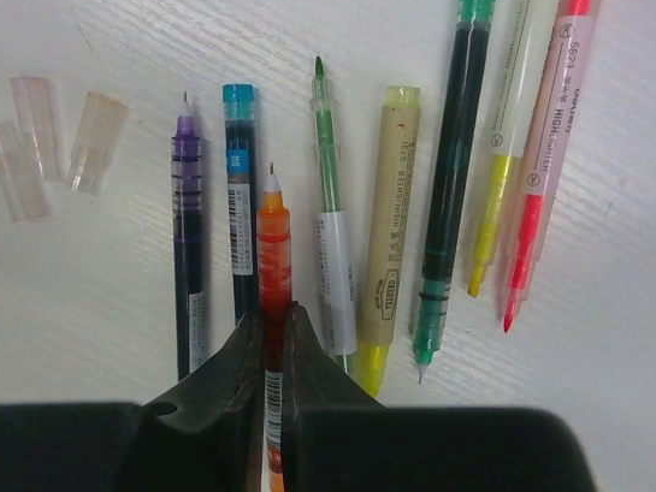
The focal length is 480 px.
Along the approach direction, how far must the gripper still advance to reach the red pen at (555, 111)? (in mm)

34 millimeters

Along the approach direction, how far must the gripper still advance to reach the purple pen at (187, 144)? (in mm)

40 millimeters

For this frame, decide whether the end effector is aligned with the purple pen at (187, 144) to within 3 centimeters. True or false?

False

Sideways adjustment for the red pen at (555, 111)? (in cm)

Right by 7.8 centimeters

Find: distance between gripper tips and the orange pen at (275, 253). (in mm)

26 millimeters

